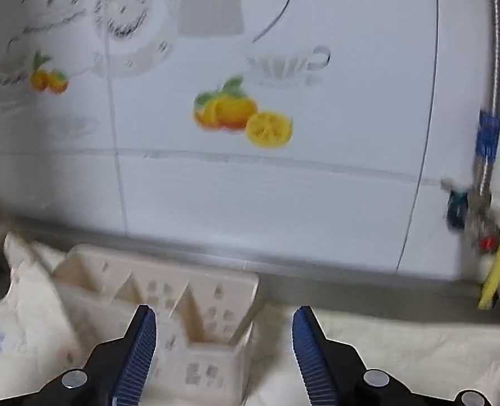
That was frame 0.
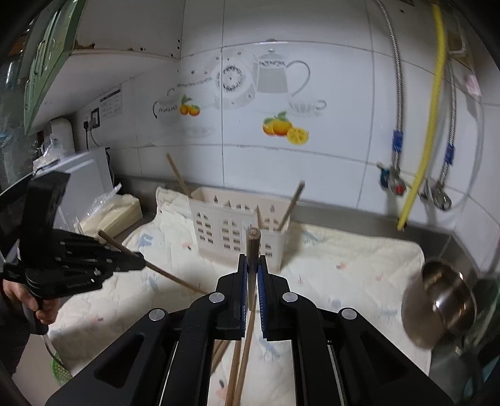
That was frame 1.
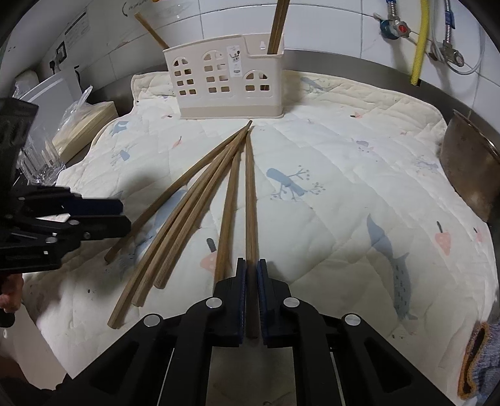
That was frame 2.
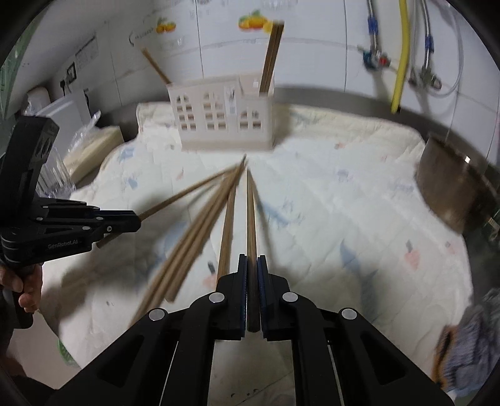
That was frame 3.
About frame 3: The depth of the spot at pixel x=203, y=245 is 192 millimetres.
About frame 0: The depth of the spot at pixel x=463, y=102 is 271 millimetres.
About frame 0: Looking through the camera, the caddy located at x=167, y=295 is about 326 millimetres away.
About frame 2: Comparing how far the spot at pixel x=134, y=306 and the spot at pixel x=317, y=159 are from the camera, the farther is the spot at pixel x=317, y=159.
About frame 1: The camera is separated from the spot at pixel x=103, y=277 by 140 millimetres.
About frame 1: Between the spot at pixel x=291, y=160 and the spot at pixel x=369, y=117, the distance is 198 millimetres.
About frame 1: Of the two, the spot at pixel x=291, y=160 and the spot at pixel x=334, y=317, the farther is the spot at pixel x=291, y=160.
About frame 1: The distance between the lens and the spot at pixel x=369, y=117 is 293 millimetres.
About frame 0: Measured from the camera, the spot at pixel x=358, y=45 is 276 millimetres away.
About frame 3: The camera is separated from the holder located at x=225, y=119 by 302 millimetres.
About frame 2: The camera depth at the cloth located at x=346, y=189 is 177 millimetres.
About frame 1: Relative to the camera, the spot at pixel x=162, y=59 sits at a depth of 315 millimetres.
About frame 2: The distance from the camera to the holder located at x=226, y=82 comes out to 265 millimetres.
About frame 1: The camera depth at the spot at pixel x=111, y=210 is 493 millimetres.
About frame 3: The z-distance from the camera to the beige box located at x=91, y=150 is 383 millimetres.
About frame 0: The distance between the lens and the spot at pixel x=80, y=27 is 317 millimetres.
